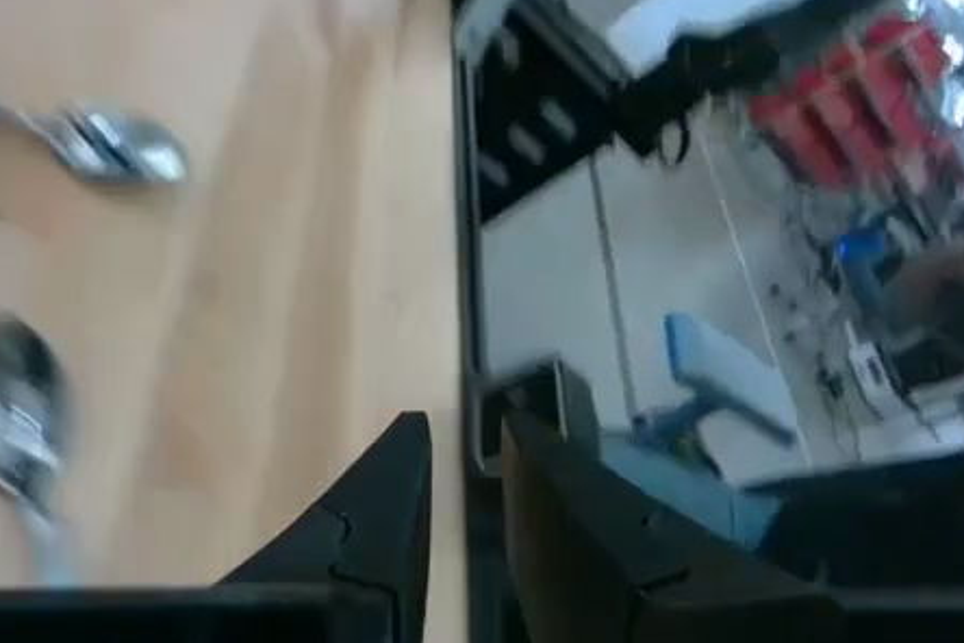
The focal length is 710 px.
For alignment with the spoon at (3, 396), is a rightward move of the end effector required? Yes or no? No.
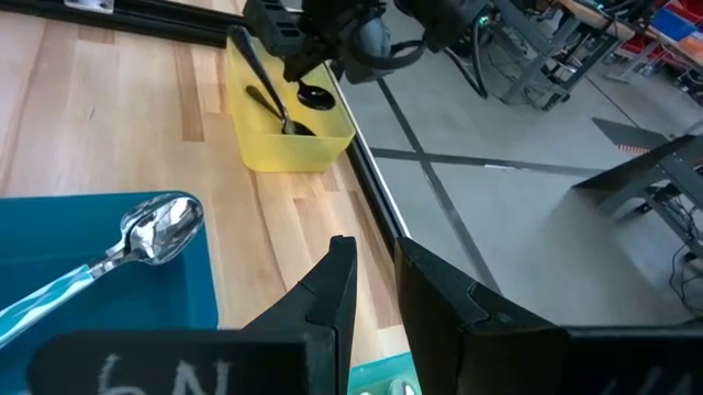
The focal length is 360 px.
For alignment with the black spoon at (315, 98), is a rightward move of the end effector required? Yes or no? No.
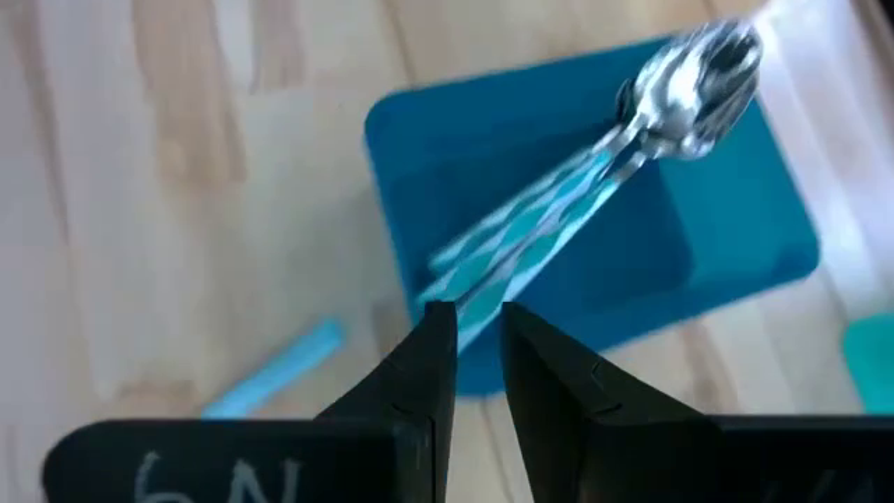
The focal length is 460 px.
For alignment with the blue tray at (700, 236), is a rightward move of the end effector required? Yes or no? Yes.
